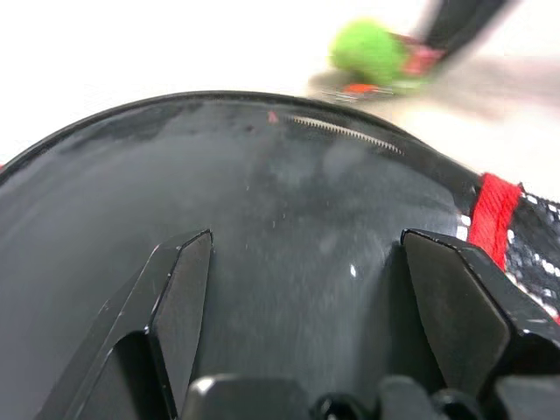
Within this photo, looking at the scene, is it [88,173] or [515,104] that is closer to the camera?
[88,173]

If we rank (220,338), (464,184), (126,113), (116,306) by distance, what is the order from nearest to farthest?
(116,306) < (220,338) < (464,184) < (126,113)

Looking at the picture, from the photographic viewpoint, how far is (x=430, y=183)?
121 millimetres

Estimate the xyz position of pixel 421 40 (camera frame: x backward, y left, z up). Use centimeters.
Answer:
(-16.7, -6.9, 8.4)

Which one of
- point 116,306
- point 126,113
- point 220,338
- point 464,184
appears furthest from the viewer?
point 126,113

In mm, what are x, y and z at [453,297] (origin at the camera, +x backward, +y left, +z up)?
(-74, -37, -19)

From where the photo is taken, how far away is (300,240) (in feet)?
0.364

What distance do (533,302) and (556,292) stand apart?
48 mm

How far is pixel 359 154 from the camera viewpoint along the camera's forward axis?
134 mm

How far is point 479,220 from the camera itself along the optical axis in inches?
4.32

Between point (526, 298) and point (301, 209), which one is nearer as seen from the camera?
point (526, 298)

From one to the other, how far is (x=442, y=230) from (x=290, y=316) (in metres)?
0.056

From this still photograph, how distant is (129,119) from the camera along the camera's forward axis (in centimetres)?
15.2

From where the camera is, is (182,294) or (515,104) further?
(515,104)

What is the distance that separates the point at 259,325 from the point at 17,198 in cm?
10.3

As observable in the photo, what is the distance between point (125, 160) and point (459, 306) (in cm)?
12.7

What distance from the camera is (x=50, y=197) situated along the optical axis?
0.418ft

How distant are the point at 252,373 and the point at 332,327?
24mm

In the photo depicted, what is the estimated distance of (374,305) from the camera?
9.7 centimetres

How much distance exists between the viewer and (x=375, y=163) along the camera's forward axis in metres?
0.130

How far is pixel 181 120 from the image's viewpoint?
152 mm

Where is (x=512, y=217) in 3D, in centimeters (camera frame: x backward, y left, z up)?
(-11.0, -7.5, -0.2)

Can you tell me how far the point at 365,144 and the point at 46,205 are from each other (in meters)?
0.123
